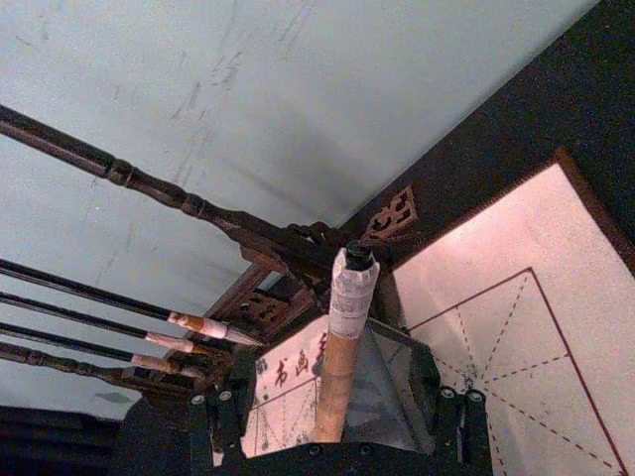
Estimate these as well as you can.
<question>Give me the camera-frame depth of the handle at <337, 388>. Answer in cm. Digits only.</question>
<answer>16.6</answer>
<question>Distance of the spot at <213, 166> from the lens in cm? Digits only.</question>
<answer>34.6</answer>
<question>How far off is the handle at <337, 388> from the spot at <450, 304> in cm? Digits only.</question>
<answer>11.5</answer>
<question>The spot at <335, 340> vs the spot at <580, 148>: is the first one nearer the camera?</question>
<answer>yes</answer>
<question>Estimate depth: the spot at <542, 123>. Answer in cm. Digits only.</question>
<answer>24.5</answer>
